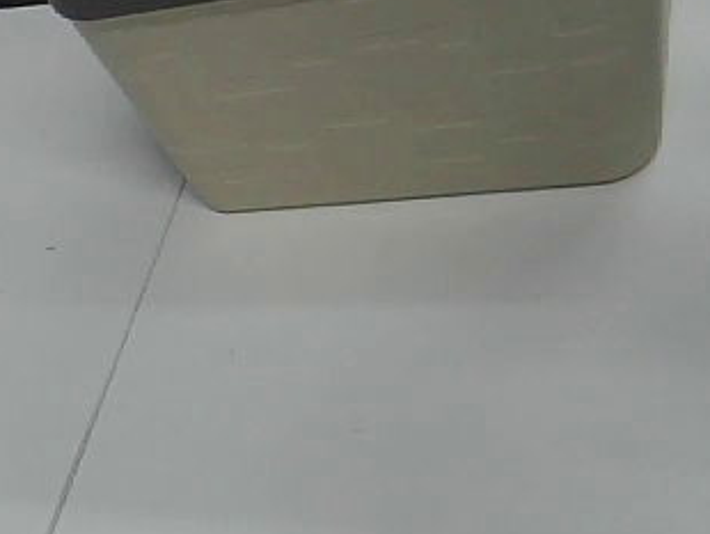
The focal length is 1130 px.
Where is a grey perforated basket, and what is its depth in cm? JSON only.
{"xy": [308, 65], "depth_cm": 66.0}
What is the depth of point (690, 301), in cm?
63.8
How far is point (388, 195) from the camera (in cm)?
75.5
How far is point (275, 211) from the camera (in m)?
0.80
